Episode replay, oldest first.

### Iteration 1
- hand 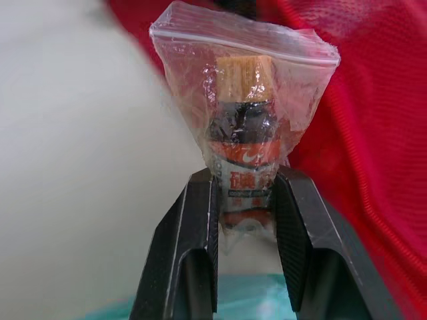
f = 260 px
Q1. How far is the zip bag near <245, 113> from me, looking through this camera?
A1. 2.8 in.

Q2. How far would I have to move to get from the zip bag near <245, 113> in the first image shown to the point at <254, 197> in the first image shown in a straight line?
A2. 1.0 in.


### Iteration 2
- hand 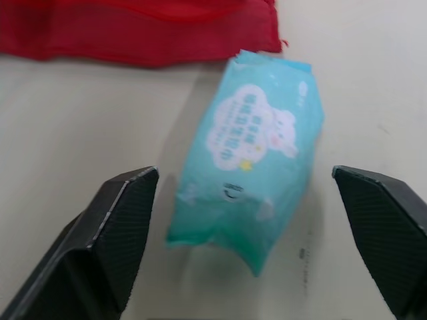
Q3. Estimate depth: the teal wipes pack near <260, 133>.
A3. 3.9 in.

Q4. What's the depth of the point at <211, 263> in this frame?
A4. 3.7 in.

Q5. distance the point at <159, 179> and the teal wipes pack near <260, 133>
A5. 1.8 in.


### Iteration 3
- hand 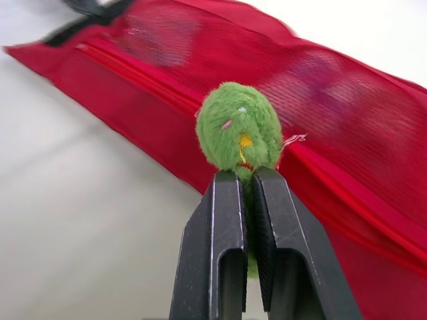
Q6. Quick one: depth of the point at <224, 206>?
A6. 2.7 in.

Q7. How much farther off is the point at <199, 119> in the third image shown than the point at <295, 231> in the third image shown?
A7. 1.5 in.

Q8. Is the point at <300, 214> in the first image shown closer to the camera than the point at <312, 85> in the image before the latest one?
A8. Yes.

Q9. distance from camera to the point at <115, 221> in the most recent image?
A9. 5.5 in.

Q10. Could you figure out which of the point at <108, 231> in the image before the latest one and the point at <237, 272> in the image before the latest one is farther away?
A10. The point at <237, 272> in the image before the latest one.

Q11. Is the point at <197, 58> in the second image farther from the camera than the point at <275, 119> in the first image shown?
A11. Yes.

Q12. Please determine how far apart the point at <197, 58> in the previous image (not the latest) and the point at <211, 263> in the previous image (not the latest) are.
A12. 4.4 in.

